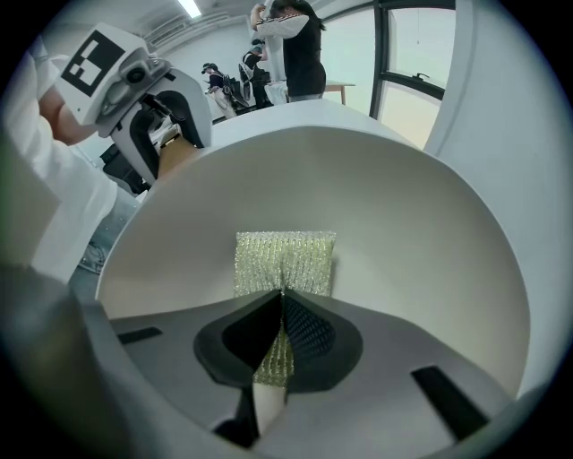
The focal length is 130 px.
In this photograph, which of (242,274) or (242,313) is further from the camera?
(242,274)

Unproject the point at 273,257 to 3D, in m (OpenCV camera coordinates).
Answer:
(-0.012, 0.030, 0.126)

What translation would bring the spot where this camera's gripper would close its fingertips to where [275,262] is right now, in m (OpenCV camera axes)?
(-0.003, -0.019, 0.019)

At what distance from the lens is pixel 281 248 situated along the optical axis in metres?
0.127

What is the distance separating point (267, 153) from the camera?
0.120 metres

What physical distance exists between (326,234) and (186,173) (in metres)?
0.152

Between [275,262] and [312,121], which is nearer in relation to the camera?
[275,262]

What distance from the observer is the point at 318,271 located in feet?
0.399

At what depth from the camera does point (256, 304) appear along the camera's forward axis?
0.081 metres

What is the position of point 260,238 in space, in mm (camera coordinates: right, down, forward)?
(-25, 12, 130)

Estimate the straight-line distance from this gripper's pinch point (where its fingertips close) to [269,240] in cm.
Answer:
4.6

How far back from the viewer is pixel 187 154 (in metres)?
0.118

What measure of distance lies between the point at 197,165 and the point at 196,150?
0.024m

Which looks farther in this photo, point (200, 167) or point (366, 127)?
point (366, 127)

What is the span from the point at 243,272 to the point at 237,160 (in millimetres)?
109

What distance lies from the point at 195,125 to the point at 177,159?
4.2 centimetres

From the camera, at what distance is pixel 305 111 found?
1.346ft

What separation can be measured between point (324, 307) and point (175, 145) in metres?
0.215

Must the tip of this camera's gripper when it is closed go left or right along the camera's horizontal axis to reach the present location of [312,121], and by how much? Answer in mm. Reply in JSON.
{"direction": "right", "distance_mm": 88}

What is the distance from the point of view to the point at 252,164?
12.3cm

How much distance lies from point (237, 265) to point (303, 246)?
0.068 meters

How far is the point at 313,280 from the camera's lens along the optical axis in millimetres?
120

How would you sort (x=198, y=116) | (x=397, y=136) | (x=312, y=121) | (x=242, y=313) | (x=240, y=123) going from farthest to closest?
(x=240, y=123) → (x=312, y=121) → (x=397, y=136) → (x=198, y=116) → (x=242, y=313)

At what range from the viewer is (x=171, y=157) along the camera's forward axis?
11.5 cm

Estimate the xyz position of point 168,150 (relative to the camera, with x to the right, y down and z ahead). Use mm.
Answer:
(-137, -89, 117)

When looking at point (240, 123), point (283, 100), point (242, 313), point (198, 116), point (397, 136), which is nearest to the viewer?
point (242, 313)

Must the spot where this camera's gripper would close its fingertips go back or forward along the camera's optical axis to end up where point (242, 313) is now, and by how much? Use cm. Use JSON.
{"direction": "back", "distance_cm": 3.8}
